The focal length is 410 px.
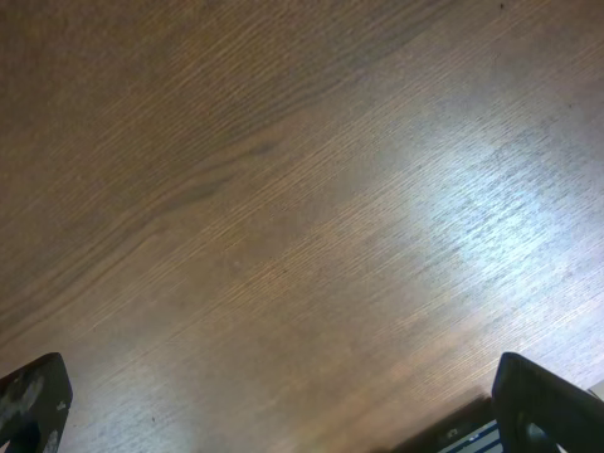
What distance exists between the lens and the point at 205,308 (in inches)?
12.40

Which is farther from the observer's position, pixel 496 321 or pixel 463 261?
pixel 496 321

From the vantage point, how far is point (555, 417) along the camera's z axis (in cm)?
7.1

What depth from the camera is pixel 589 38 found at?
27.6 centimetres

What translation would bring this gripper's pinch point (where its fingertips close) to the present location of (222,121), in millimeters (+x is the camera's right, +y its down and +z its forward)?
(-48, -103, 169)

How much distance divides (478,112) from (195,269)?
0.230 metres

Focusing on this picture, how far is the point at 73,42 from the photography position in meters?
0.234

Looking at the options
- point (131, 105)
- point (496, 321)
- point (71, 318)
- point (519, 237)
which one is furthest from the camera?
point (496, 321)

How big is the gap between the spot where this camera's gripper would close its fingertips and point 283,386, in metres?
0.281

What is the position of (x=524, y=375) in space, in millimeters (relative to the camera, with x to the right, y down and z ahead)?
(43, 29, 81)

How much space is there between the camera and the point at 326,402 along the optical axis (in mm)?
368

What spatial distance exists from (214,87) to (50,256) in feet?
0.546

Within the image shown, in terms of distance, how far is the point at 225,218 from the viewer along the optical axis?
0.949 feet

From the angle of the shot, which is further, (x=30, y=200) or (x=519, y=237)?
(x=519, y=237)

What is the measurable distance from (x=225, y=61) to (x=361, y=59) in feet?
0.282

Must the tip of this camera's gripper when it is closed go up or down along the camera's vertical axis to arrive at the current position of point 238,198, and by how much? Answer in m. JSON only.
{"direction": "up", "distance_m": 0.054}

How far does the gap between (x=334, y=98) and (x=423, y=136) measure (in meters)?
0.069

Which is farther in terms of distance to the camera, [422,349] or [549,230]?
[422,349]

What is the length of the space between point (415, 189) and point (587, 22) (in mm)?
151

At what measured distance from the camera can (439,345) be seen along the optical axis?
360mm

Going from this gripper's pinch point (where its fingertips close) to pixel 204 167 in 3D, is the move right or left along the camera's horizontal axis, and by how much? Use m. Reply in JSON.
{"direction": "left", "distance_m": 0.062}

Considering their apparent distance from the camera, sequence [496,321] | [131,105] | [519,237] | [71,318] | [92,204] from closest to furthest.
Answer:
[131,105] → [92,204] → [71,318] → [519,237] → [496,321]

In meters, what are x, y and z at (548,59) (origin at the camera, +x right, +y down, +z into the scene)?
(0.165, -0.112, 0.277)

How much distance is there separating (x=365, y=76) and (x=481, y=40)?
78 mm

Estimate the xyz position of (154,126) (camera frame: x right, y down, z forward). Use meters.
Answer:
(-0.095, -0.064, 0.259)

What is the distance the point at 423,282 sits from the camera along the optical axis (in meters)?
0.333

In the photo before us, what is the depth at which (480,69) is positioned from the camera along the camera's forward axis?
27.4 centimetres
